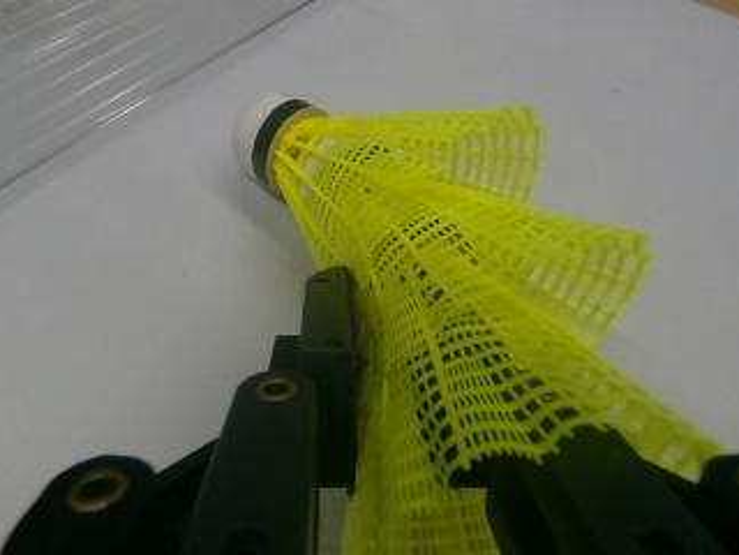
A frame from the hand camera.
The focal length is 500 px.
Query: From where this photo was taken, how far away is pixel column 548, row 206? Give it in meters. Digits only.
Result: 0.162
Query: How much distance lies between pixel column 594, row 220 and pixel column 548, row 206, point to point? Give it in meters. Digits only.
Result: 0.015
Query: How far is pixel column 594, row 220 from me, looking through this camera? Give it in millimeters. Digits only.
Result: 161
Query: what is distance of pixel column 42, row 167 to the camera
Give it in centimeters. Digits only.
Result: 14.5
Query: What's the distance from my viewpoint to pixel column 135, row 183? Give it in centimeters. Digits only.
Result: 14.7
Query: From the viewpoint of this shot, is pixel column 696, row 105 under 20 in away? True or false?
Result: True.
